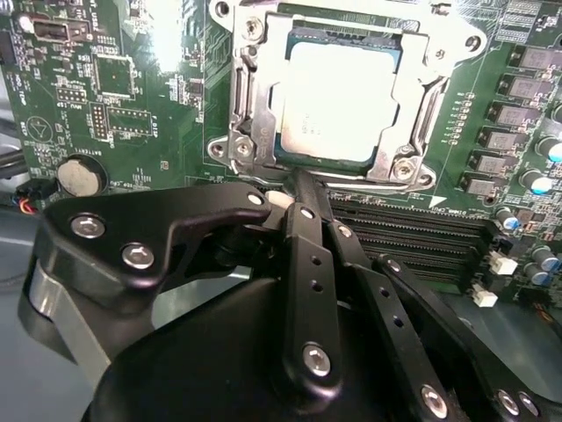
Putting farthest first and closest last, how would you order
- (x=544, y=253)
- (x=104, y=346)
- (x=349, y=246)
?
(x=544, y=253)
(x=349, y=246)
(x=104, y=346)

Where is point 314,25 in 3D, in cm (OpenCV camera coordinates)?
(1.3, -6.8, 12.7)

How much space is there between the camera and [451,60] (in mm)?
130

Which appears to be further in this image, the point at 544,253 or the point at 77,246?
the point at 544,253

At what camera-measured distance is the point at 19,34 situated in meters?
0.143

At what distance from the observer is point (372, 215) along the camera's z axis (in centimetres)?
16.7

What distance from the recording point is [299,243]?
3.78 inches

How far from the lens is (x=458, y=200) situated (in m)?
0.161

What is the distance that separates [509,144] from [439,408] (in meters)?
0.117

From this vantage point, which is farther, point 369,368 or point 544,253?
point 544,253

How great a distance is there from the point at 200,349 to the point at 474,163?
13.8 cm

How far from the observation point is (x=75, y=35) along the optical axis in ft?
0.435

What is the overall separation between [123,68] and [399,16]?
11.2cm

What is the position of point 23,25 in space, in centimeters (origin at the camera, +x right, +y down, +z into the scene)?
(-9.6, -6.9, 12.9)

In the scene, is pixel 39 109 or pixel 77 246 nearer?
pixel 77 246

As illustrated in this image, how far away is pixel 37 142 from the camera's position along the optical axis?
0.166 meters

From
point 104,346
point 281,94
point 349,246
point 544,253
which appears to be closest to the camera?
point 104,346

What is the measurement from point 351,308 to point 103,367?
0.061m

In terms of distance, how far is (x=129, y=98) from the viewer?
152 millimetres

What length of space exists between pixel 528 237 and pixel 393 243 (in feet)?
0.210

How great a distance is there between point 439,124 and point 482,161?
2.4cm

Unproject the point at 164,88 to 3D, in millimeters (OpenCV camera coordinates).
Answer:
(-49, -52, 148)

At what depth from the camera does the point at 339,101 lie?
0.137m
